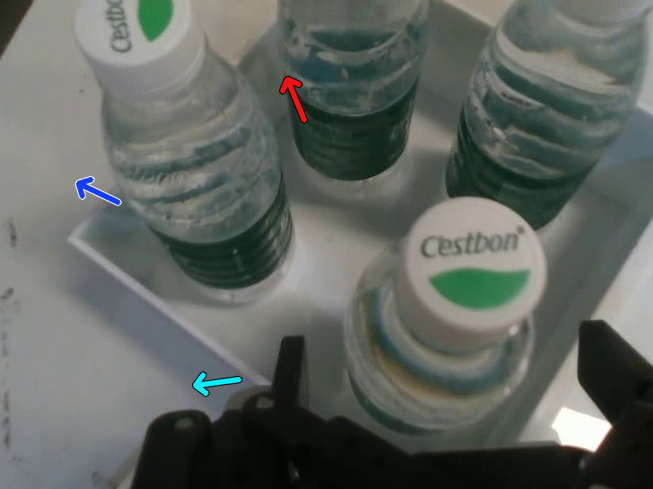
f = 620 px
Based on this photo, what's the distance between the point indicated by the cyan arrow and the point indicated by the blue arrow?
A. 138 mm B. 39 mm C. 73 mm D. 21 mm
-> A.
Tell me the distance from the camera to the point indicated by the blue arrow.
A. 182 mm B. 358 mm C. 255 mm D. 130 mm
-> B.
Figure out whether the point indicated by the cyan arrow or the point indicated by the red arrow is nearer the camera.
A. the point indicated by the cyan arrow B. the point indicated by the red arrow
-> B.
